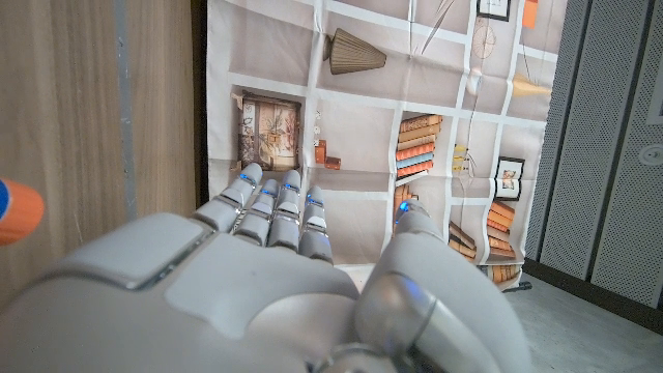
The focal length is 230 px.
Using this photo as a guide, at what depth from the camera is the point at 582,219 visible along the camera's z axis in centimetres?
103.6

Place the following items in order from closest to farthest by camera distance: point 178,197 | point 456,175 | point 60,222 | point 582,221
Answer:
point 60,222, point 178,197, point 456,175, point 582,221

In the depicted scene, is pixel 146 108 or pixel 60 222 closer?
pixel 60 222

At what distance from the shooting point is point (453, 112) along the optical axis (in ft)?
1.79

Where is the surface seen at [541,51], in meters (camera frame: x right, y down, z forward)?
(0.537, -0.327, 0.577)

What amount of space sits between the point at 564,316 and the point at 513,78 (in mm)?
903

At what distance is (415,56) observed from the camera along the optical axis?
1.623ft

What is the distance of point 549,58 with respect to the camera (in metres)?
0.59

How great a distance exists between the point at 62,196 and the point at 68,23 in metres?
0.10

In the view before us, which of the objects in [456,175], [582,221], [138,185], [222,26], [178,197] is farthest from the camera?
[582,221]

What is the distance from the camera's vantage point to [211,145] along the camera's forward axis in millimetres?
419

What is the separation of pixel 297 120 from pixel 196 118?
0.607 ft

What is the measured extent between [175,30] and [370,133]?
36.9 cm

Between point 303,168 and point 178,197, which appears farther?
point 303,168

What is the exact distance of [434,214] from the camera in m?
0.56

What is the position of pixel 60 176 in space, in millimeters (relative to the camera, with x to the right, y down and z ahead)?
(-171, -9, 147)

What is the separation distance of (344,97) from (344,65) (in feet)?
0.18

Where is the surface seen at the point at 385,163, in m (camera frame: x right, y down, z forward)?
(0.134, -0.061, 0.522)

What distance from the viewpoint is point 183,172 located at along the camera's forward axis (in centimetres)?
37.0

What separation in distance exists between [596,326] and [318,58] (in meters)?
1.30

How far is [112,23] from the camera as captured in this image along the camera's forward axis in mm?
191

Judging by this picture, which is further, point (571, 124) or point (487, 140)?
point (571, 124)

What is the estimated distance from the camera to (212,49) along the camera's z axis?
396 millimetres
